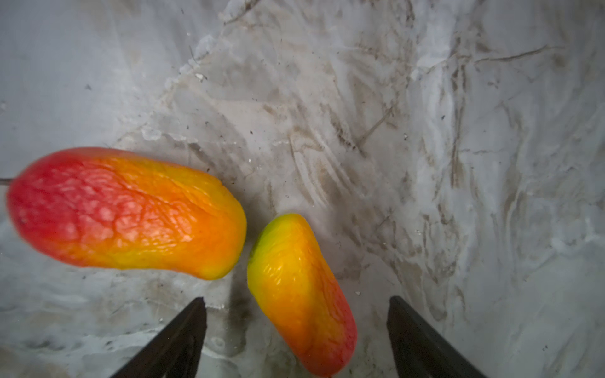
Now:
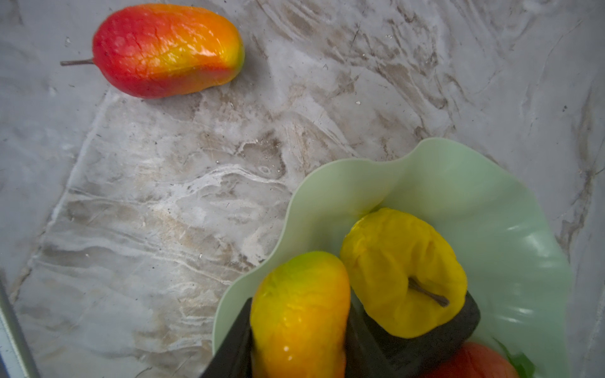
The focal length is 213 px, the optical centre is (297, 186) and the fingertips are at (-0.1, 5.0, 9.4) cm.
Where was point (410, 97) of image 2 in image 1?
[413, 301]
